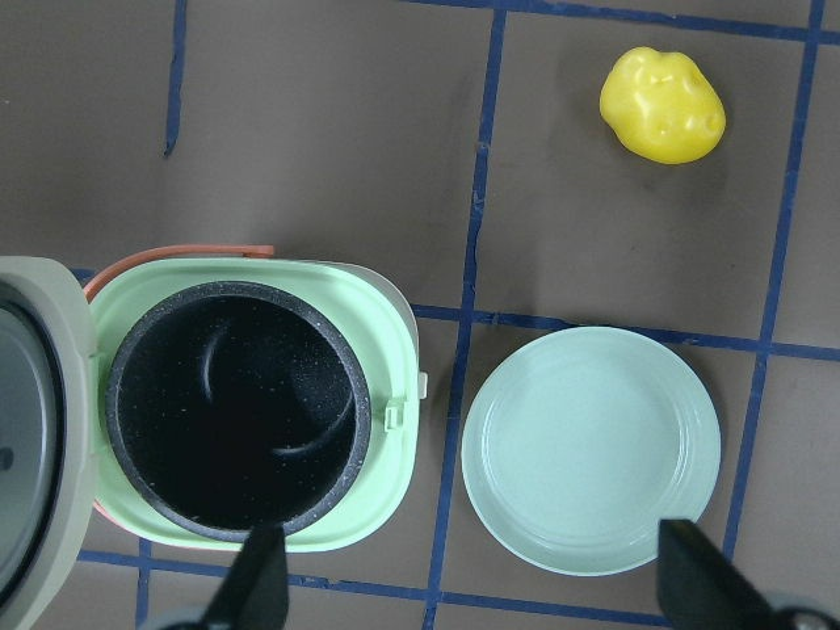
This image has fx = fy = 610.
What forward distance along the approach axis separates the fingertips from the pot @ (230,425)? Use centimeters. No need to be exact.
About 26 centimeters
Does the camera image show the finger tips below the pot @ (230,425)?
Yes
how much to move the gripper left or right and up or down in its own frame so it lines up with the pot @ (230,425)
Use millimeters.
Left: 146 millimeters, down: 42 millimeters
